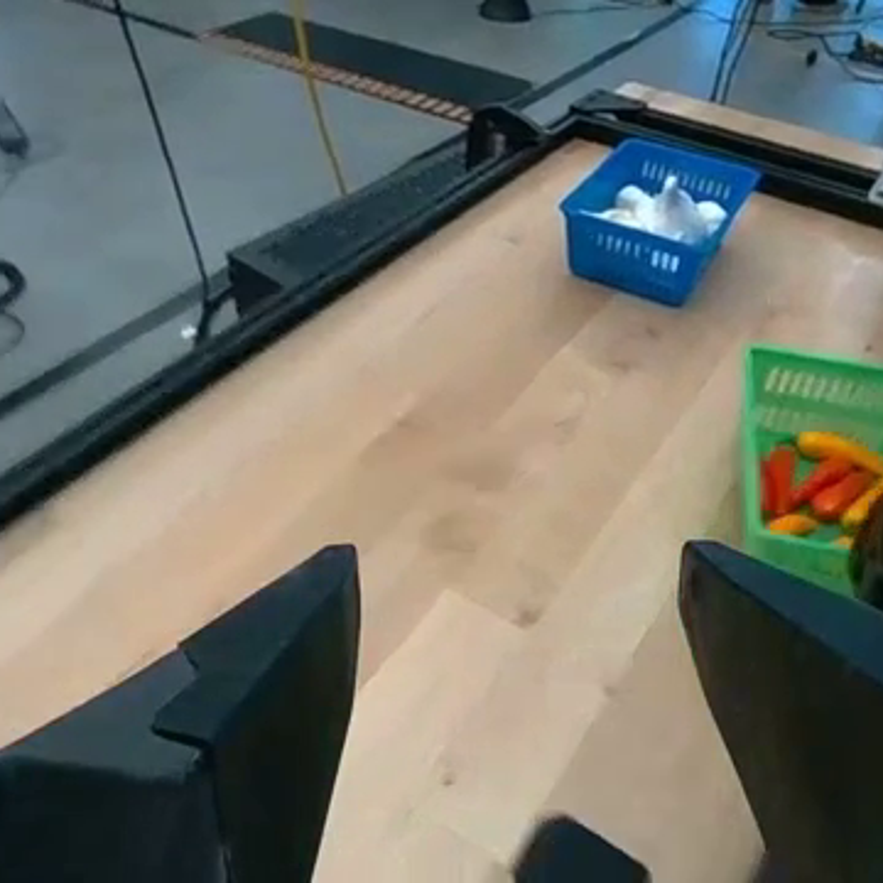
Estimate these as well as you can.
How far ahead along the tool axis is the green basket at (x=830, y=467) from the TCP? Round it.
32 centimeters
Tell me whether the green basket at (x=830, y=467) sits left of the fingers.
no
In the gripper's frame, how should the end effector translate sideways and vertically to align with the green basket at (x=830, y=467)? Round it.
right 21 centimeters and down 11 centimeters
